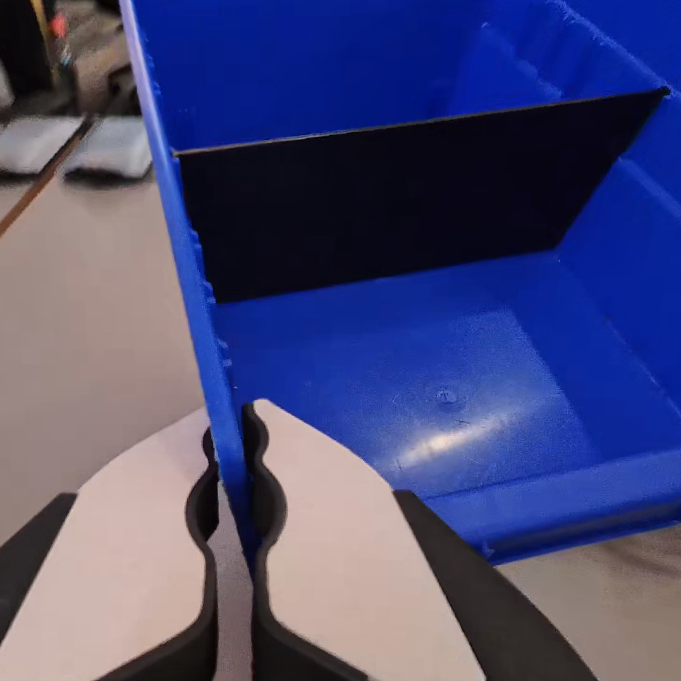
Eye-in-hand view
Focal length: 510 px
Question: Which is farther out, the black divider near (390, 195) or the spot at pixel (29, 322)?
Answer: The spot at pixel (29, 322).

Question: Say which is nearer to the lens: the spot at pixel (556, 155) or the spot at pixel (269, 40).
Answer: The spot at pixel (556, 155).

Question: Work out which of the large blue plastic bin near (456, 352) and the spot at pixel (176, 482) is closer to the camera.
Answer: The spot at pixel (176, 482).

